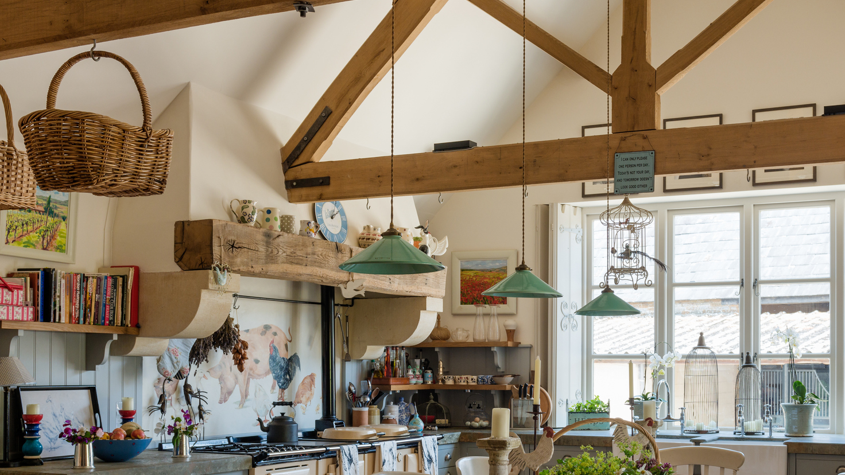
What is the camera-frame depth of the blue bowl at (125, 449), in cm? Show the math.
Edge pixels: (91, 443), (150, 442)
Actual size across the line of sight ~ 30.7 cm
Size in the image = sqrt((150 - 91)**2 + (443 - 442)**2) = 59 px
Focal length ~ 930 px
Distance = focal length * actual size / size in the image = 930 * 30.7 / 59 = 483.9 cm
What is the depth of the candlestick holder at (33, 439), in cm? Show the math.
Edge pixels: (32, 413), (32, 465)
Actual size across the line of sight ~ 26.0 cm
Size in the image = 465 - 413 = 52 px
Distance = focal length * actual size / size in the image = 930 * 26.0 / 52 = 465.0 cm
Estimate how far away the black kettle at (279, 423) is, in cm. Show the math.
Edge pixels: (279, 400), (279, 443)
Actual size across the line of sight ~ 27.7 cm
Size in the image = 443 - 400 = 43 px
Distance = focal length * actual size / size in the image = 930 * 27.7 / 43 = 599.1 cm
